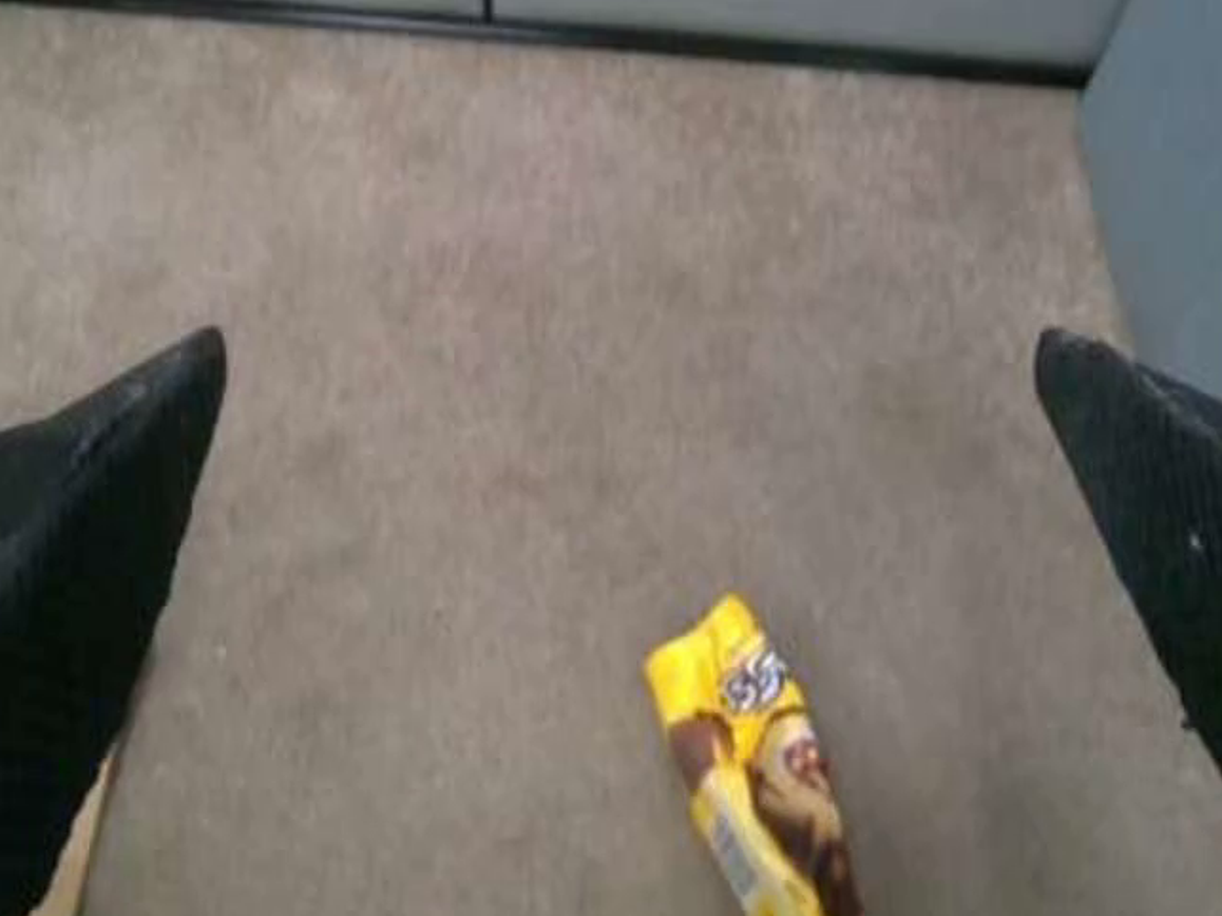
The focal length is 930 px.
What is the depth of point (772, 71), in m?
0.627
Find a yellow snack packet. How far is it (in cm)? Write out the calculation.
Position in the image: (726, 692)
Edge pixels: (690, 808), (826, 764)
Apparent size = sqrt((826 - 690)^2 + (808 - 764)^2) = 143 px
Physical size ≈ 5.8 cm
Distance from the camera = focal length * physical size / apparent size = 930 * 5.8 / 143 = 37.7 cm
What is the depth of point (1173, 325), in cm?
44.7
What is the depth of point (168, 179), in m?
0.581
